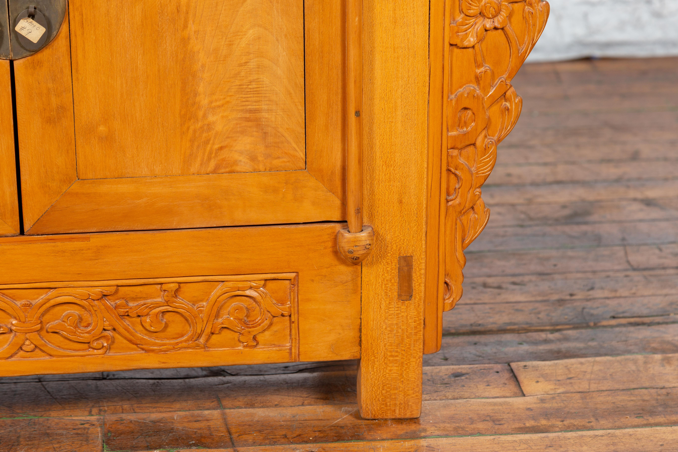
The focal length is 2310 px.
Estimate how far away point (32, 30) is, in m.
2.001
